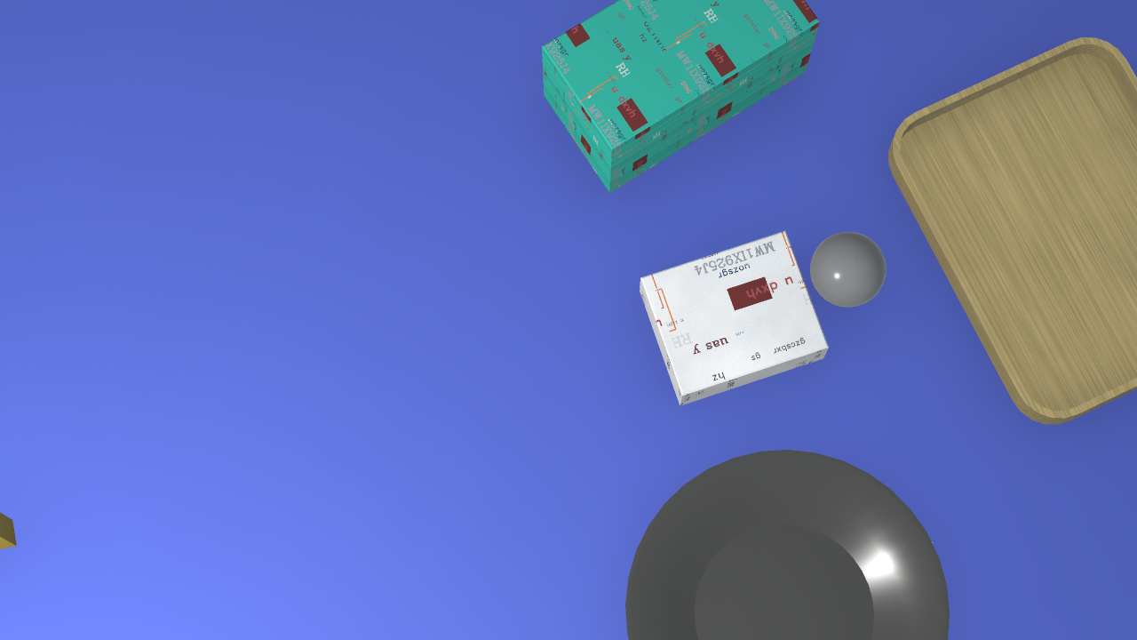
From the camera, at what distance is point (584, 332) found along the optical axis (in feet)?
3.944

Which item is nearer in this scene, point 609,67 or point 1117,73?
point 609,67

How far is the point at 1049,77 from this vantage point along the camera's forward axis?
123.1 centimetres

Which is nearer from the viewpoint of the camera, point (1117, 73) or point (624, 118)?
point (624, 118)

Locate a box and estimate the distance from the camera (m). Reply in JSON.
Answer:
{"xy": [669, 74], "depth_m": 1.154}

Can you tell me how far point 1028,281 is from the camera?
1.205 meters

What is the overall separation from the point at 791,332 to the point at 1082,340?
15.8 cm

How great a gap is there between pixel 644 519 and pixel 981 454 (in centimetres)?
18.1

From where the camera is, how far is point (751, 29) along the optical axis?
3.804 ft

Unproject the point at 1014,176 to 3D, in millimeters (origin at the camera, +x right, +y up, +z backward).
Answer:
(241, 77, -1218)

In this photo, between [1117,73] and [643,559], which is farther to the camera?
[1117,73]

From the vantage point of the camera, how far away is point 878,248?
118.1 cm

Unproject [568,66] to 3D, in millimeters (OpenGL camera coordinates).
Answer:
(0, 130, -1155)

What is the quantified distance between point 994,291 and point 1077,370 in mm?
60

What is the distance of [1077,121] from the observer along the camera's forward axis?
1226mm

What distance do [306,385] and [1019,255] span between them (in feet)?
1.269

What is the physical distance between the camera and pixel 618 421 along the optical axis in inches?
46.88

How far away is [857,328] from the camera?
1.202 m
